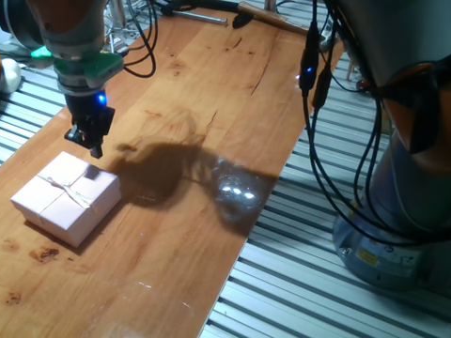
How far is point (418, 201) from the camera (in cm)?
65.4
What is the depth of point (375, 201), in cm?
69.4
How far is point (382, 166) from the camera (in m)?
0.691
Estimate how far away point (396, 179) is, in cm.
67.2
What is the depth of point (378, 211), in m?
0.693
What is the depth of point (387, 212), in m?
0.679
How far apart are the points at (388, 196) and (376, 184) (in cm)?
2.9
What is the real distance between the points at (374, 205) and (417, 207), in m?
0.065
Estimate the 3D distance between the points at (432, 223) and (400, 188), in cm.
7.0
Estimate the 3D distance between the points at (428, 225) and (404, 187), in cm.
6.8
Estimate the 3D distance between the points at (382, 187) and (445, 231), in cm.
11.4
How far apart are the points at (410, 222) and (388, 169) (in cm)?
8.8
